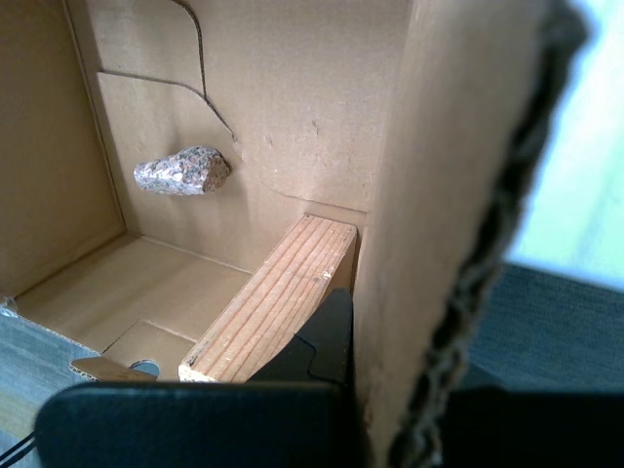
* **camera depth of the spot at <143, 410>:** 35 millimetres.
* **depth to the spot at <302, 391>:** 35 millimetres.
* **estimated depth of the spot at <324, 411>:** 36 millimetres.
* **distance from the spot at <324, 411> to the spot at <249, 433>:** 8 millimetres.
